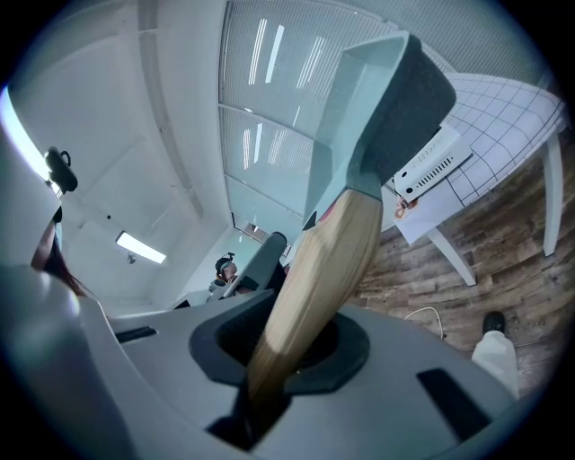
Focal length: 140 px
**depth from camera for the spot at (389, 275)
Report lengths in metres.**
1.05 m.

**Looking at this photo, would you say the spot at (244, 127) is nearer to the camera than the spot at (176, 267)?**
Yes.

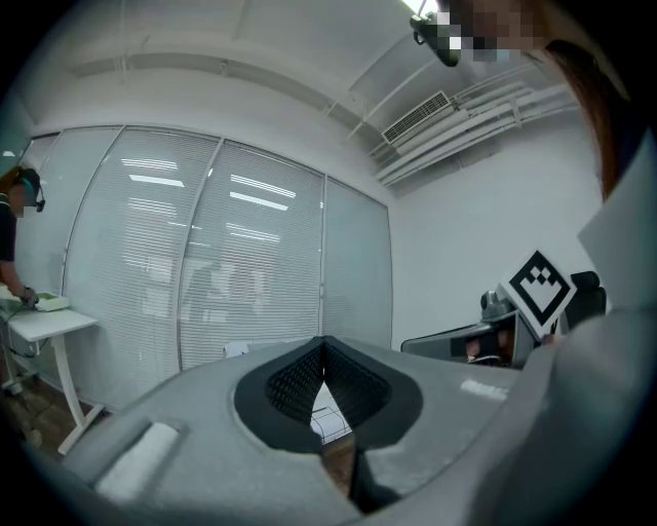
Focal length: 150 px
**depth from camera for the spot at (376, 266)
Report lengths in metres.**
1.73 m.

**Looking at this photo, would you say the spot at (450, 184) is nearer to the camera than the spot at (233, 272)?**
No.

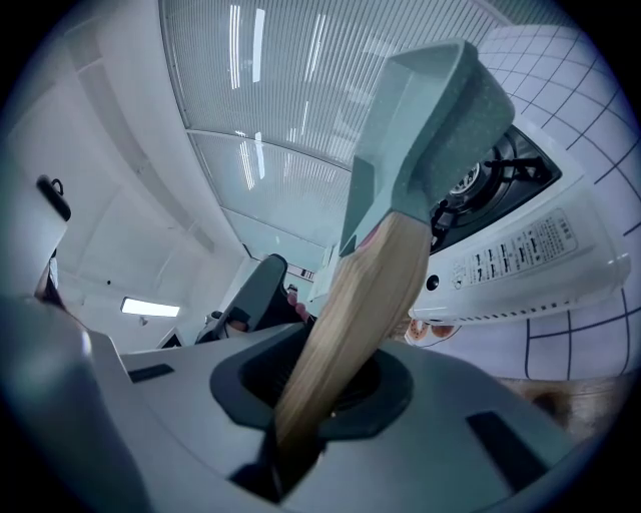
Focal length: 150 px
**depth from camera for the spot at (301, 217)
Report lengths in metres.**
1.49 m.

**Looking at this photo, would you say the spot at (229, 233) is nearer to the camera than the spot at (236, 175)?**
No.

